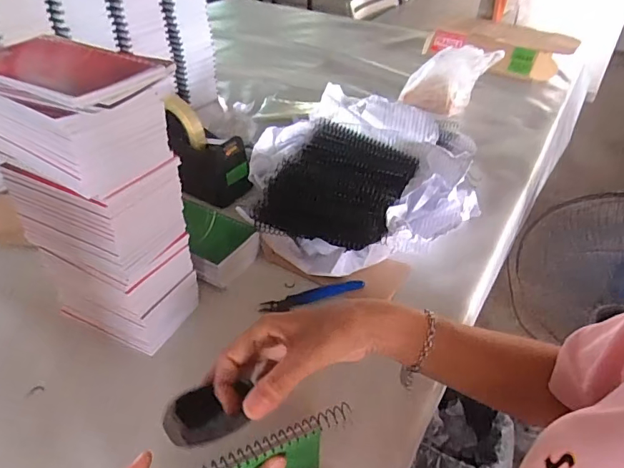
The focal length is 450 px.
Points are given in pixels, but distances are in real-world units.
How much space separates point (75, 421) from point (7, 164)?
9.35 inches

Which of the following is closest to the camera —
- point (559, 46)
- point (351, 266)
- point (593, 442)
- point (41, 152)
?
point (593, 442)

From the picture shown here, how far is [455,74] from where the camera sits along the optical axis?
0.85m

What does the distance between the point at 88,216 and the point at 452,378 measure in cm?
33.6

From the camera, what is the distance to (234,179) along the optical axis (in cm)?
67.4

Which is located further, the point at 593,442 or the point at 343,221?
the point at 343,221

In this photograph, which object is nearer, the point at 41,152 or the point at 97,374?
the point at 41,152

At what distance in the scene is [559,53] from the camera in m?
1.00

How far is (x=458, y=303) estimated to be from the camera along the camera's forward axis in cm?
56.5

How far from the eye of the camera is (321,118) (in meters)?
0.68

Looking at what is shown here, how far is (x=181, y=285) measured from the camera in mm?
477

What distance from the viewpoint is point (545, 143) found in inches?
31.94

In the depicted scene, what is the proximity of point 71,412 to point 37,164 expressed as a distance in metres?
0.23

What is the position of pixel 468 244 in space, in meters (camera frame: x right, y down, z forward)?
(0.210, 0.014, 0.604)

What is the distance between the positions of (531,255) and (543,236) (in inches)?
1.55

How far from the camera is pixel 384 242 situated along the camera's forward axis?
1.744ft

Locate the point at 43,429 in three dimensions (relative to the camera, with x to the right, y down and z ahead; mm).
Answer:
(-241, 176, 413)

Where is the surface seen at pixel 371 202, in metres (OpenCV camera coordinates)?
(0.075, -0.039, 0.572)

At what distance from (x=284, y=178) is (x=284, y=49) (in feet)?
2.19

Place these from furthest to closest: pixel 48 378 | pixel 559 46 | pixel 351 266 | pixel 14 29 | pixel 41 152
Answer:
pixel 559 46
pixel 14 29
pixel 351 266
pixel 48 378
pixel 41 152

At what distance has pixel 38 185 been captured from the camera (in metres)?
0.39

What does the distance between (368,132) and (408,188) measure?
12.0cm

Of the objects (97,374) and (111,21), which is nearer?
(97,374)
